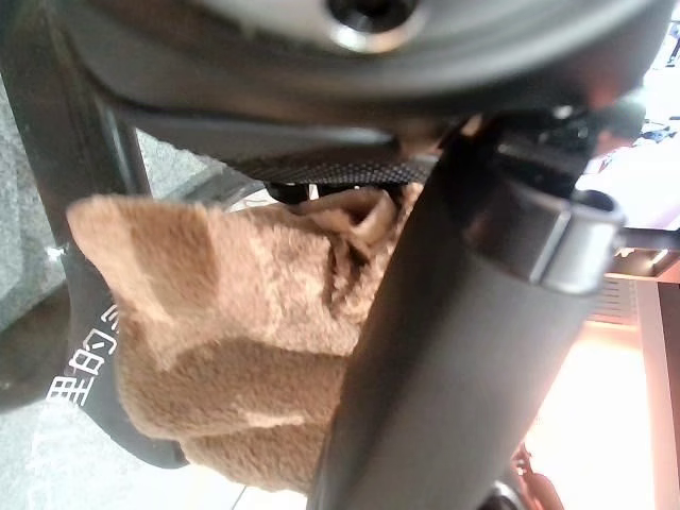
In the actual world, pixel (x=440, y=143) is how far from pixel (x=454, y=411)?
a: 0.079 m b: 0.053 m c: 0.119 m d: 0.035 m

b

Say how far pixel (x=479, y=425) is from pixel (x=565, y=207).
a: 0.045 m b: 0.025 m c: 0.014 m

a

Quick check: how far is pixel (x=403, y=307) from pixel (x=439, y=155)?
a: 0.081 m b: 0.031 m c: 0.130 m d: 0.050 m

b

Distance of pixel (x=403, y=307) from the lens?
a: 0.067 m b: 0.027 m c: 0.043 m

a

For this image, determine the depth of pixel (x=583, y=262).
a: 0.055 m b: 0.026 m

a

what depth is pixel (x=440, y=143) at
a: 0.089 m b: 0.061 m

b

